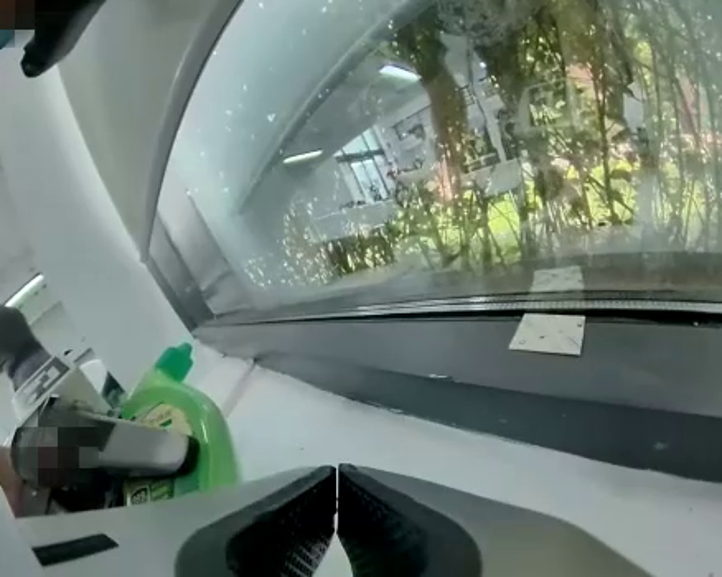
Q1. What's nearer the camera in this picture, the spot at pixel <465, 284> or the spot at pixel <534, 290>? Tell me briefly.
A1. The spot at pixel <534, 290> is the nearer one.

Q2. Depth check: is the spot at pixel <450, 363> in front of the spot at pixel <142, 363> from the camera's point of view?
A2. Yes.

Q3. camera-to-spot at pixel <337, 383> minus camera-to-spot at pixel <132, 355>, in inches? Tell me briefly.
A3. Looks like -7.3 inches.

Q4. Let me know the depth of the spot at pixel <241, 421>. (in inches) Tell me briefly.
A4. Somewhere near 10.9 inches.

